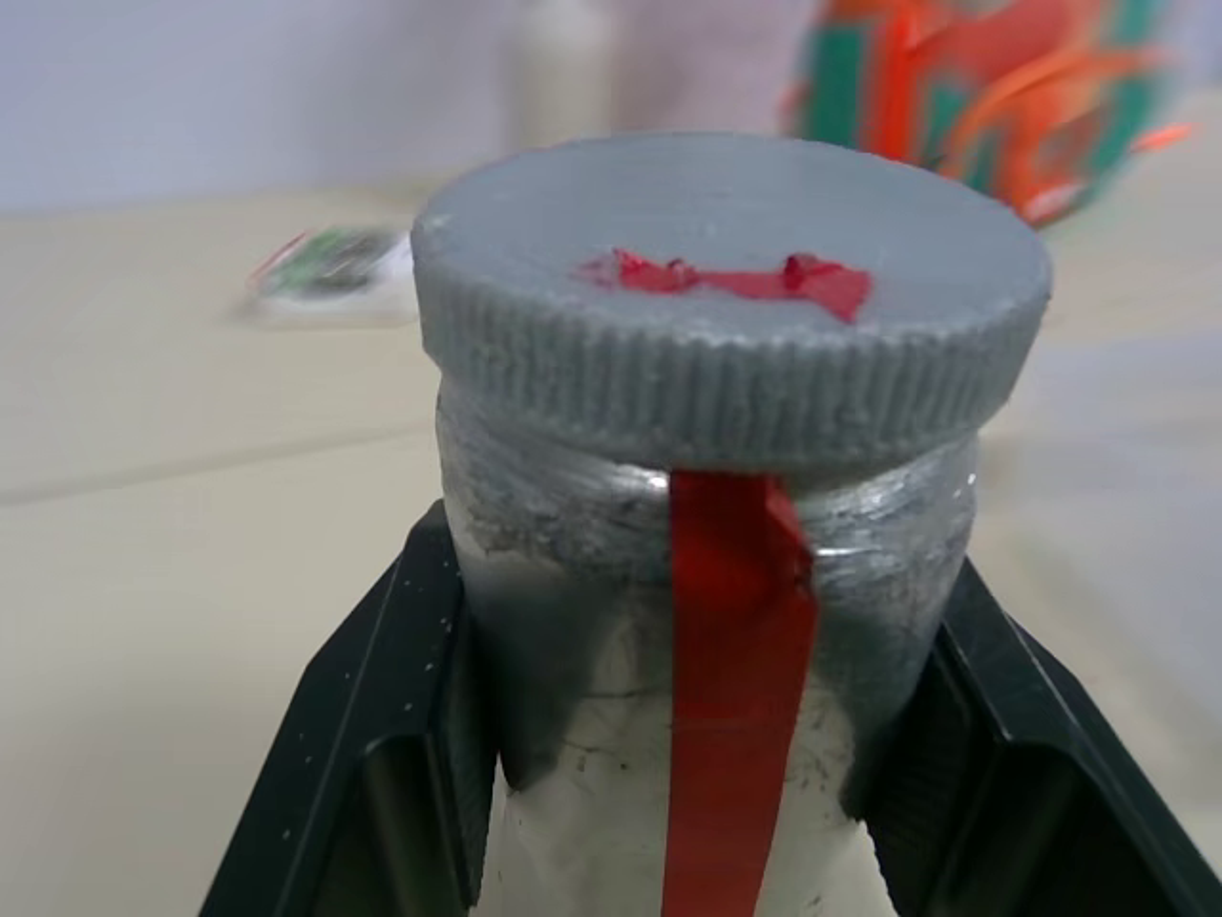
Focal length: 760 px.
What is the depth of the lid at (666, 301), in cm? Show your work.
Actual span ≈ 4.7 cm
Edge pixels: (421, 301), (1045, 301)
Span in pixels = 1045 - 421 = 624 px
Depth = focal length × actual span / span in pixels = 760 × 4.7 / 624 = 5.7 cm
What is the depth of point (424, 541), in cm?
7.5
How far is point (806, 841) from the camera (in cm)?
6.8
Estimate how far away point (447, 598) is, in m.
0.068
